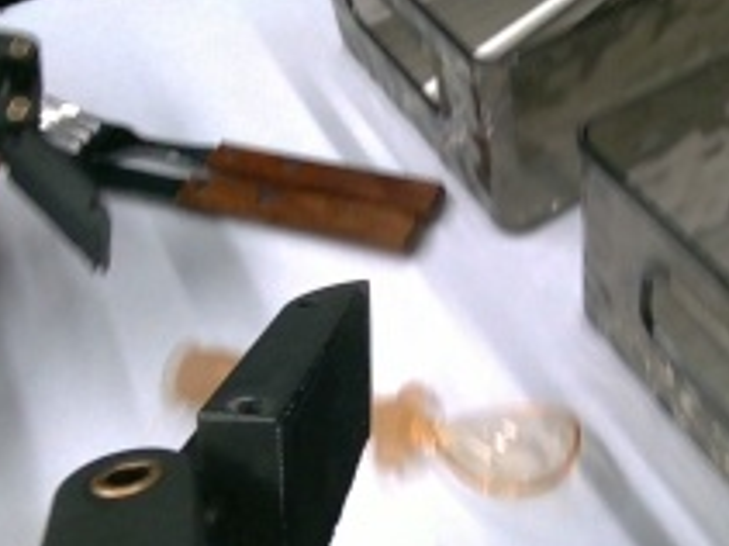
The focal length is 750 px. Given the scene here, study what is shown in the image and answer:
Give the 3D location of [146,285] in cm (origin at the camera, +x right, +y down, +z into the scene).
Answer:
(-7.7, 0.4, 29.0)

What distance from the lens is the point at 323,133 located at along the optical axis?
32.0cm

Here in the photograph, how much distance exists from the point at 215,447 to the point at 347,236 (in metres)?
0.202

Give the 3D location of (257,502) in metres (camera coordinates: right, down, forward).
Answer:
(-0.010, 0.022, 0.073)

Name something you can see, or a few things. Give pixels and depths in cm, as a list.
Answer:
- blurred spoon [499, 447]: 21.7 cm

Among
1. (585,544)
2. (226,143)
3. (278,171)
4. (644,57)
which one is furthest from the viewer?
(226,143)

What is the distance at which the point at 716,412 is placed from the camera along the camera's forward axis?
6.98 inches

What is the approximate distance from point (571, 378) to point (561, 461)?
2.8cm

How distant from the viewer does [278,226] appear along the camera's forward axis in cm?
28.9

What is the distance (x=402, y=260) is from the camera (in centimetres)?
26.9

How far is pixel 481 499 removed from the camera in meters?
0.209

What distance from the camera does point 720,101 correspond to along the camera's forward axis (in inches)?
7.88

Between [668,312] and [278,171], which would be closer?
[668,312]

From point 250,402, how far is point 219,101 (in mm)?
291

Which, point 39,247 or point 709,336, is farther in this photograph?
point 39,247

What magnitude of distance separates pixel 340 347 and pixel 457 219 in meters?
0.192

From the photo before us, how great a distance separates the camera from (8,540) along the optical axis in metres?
0.238

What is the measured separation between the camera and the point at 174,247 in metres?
0.299
